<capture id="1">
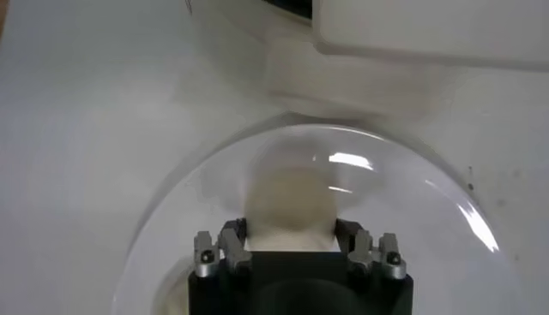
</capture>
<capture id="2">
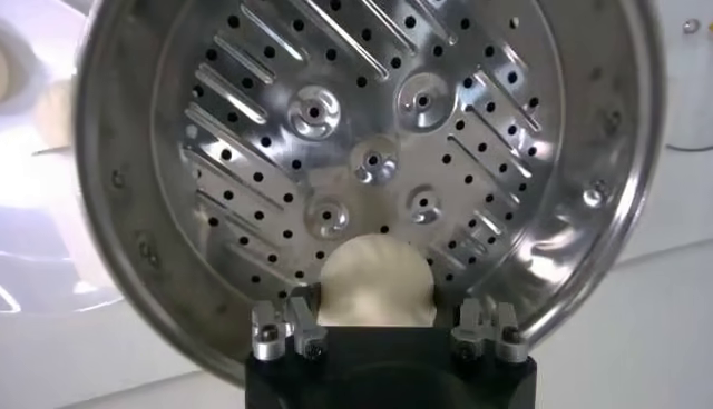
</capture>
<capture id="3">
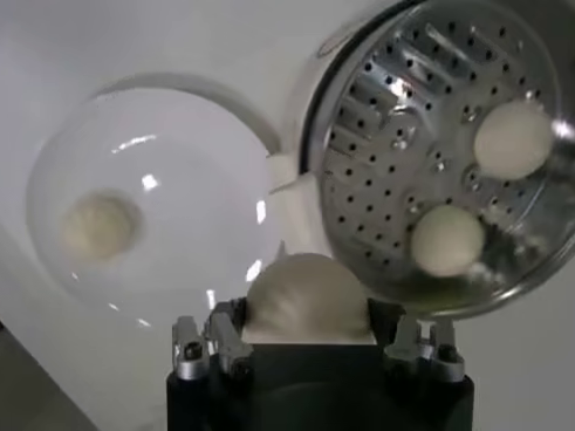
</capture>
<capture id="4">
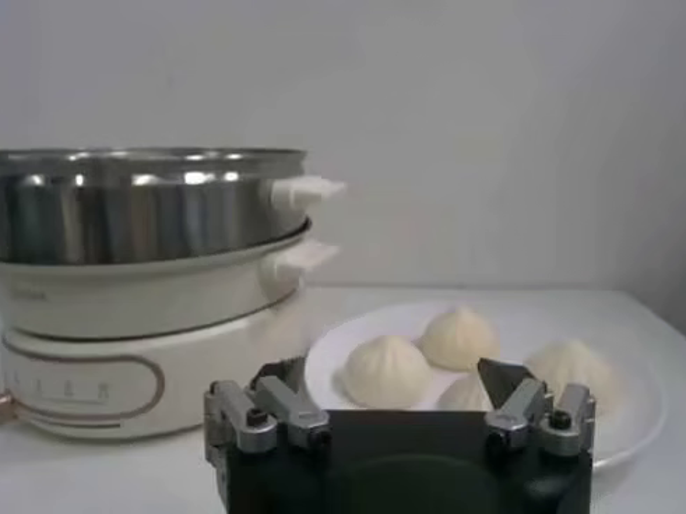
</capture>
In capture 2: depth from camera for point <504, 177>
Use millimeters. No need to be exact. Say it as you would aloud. two hundred seventy-three millimetres
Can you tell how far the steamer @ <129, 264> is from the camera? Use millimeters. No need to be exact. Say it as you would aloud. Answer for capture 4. three hundred twenty-one millimetres
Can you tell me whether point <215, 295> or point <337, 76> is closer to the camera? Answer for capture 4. point <215, 295>
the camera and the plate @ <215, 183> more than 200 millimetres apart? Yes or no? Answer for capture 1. yes
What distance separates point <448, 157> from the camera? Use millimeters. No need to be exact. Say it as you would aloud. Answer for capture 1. two hundred sixty-four millimetres
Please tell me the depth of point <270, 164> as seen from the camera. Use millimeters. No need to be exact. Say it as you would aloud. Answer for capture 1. two hundred forty-four millimetres
